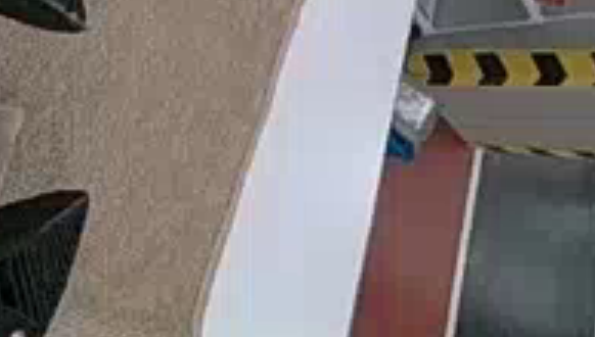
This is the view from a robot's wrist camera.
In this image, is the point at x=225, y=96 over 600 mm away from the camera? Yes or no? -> No.
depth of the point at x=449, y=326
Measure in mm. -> It's roughly 2904 mm from the lens.
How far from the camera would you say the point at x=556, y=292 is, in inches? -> 185.1 in, roughly.
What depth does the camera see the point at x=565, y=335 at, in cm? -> It's roughly 503.1 cm from the lens.
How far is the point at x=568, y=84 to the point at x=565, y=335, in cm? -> Close to 352.0 cm.
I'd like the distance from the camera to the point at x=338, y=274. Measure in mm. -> About 443 mm from the camera.
